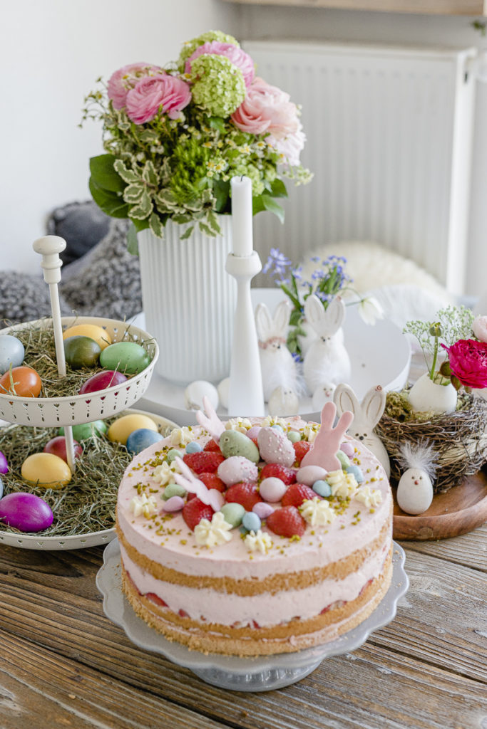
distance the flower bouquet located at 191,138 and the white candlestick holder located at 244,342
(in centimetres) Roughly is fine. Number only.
27
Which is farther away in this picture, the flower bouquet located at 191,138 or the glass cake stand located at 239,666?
flower bouquet
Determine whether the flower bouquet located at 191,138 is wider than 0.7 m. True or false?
false
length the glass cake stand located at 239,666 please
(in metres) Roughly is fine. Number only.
0.28
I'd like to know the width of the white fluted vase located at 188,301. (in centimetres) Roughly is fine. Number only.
13
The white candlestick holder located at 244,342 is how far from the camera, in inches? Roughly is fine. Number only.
58
